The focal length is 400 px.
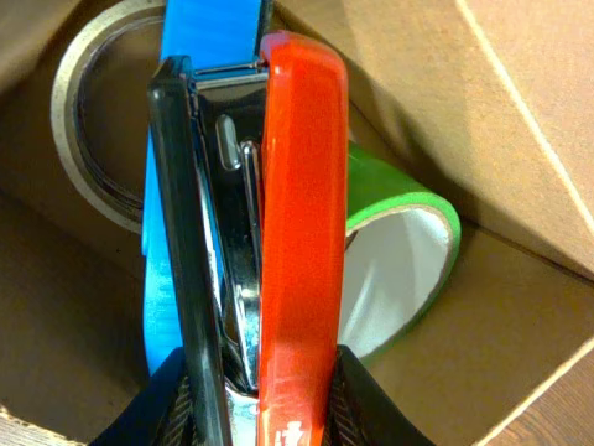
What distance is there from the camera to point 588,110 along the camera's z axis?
0.119 metres

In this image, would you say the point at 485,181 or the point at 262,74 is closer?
the point at 262,74

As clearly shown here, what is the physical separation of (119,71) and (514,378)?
18.7cm

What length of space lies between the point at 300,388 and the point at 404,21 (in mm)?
90

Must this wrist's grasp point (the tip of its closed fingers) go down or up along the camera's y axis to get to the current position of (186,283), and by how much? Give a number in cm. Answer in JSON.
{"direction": "up", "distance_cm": 2.4}

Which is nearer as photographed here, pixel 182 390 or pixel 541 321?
pixel 182 390

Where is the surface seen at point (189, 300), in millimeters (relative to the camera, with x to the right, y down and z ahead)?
(-18, 13, 67)

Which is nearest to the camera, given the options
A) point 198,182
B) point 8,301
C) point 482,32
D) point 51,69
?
point 198,182

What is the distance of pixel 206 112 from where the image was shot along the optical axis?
0.215ft

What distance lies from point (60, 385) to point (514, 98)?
0.452ft

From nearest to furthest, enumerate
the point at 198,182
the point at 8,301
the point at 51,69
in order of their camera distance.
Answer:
the point at 198,182 < the point at 8,301 < the point at 51,69

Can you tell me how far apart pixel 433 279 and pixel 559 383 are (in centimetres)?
23.0

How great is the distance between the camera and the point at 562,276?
157 millimetres

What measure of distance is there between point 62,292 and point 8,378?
0.155ft

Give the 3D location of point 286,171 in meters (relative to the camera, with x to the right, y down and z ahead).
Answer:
(-0.002, -0.008, 0.064)

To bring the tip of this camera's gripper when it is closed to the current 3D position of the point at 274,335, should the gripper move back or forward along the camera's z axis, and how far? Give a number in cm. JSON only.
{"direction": "back", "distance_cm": 2.6}

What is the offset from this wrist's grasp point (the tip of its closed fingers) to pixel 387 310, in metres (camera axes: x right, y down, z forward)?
(0.050, 0.006, 0.094)

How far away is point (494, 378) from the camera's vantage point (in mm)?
152

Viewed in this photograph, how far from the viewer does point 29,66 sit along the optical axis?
0.449 feet

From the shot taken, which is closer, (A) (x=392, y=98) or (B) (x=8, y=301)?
(B) (x=8, y=301)

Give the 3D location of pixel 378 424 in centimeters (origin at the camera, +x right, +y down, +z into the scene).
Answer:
(1.2, 3.0, 6.1)

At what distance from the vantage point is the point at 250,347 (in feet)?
0.241

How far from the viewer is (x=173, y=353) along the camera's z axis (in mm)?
86

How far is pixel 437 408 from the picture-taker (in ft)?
0.523

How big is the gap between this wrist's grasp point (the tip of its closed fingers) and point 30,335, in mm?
71

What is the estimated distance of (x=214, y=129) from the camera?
0.066 metres

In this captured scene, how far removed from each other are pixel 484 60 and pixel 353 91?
0.269 ft
